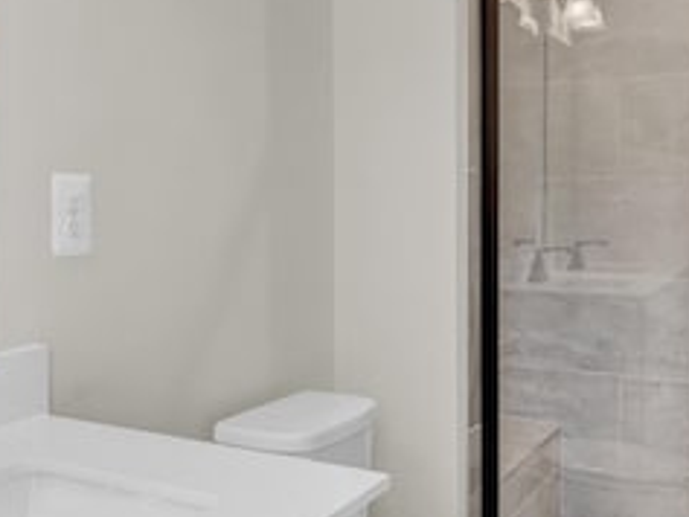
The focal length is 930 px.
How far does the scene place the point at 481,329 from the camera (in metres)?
2.32

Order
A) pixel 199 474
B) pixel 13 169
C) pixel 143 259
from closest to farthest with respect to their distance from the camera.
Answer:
pixel 199 474
pixel 13 169
pixel 143 259

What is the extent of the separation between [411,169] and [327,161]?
208 mm

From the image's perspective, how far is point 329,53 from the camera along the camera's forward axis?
227 cm

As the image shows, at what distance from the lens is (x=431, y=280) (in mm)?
2209

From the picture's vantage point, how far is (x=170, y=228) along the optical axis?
1.68 meters

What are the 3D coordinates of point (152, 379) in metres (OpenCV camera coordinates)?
(-0.35, 0.21, 1.65)

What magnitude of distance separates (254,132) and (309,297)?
0.45 metres

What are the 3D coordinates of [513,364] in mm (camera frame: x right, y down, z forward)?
(403, 256, 2361)

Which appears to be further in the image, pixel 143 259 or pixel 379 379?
pixel 379 379

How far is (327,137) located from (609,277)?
755 millimetres

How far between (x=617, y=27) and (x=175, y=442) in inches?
61.2

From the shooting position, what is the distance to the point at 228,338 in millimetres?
1864

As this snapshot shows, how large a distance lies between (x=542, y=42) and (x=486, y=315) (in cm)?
68

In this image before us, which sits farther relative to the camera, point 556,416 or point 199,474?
point 556,416

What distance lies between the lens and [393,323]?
2265 mm

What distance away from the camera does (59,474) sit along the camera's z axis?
1104mm

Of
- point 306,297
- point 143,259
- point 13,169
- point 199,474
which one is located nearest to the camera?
point 199,474

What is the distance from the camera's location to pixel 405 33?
86.7 inches

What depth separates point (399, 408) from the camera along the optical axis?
7.41 ft

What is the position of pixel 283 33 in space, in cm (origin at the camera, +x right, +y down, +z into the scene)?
(-14, -50, 205)

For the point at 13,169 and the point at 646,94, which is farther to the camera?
the point at 646,94

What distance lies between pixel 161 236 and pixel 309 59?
706 mm
